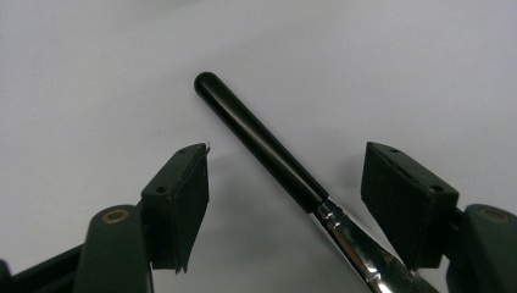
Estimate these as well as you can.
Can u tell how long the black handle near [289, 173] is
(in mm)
close to 73 mm
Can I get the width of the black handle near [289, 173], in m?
The black handle near [289, 173]: about 0.01 m.
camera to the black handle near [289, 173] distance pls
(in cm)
The black handle near [289, 173] sits about 11 cm away.
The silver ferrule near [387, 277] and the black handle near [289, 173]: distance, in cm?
About 5 cm apart.
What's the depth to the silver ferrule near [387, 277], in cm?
Around 9 cm.
